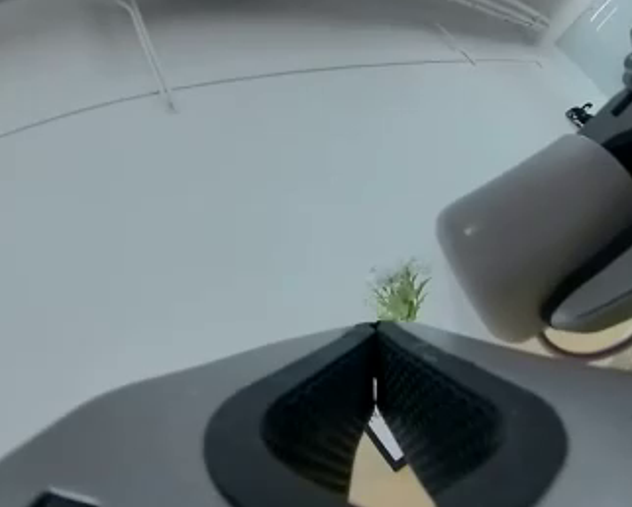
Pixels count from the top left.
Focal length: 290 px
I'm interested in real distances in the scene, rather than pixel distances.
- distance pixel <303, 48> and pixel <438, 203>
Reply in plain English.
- roughly 1.06 meters
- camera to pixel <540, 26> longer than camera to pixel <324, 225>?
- yes
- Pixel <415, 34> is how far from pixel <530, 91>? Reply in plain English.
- It comes to 1.43 meters.
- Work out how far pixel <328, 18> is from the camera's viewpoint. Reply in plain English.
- Roughly 1.50 meters from the viewpoint.
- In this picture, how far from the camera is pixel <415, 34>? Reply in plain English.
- Roughly 1.79 meters.
